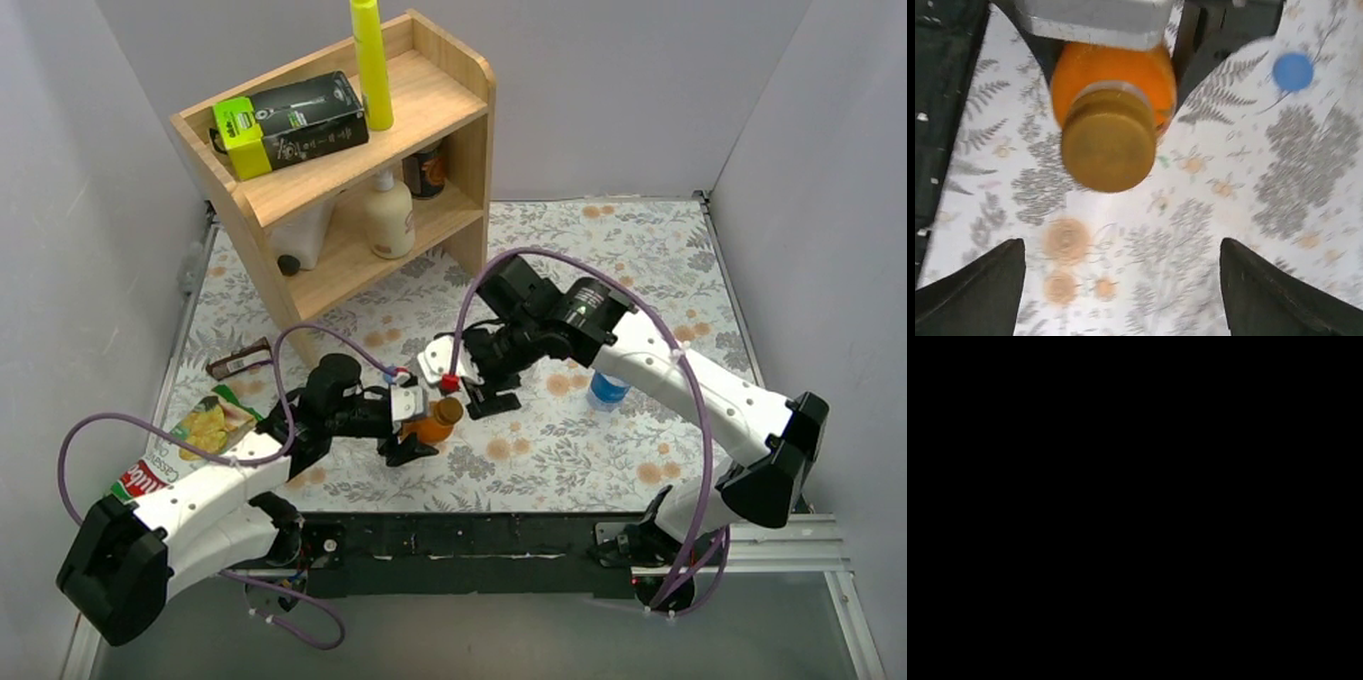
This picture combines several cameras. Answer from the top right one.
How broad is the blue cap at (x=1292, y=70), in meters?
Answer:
0.035 m
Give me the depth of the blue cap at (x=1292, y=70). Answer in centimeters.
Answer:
38.1 cm
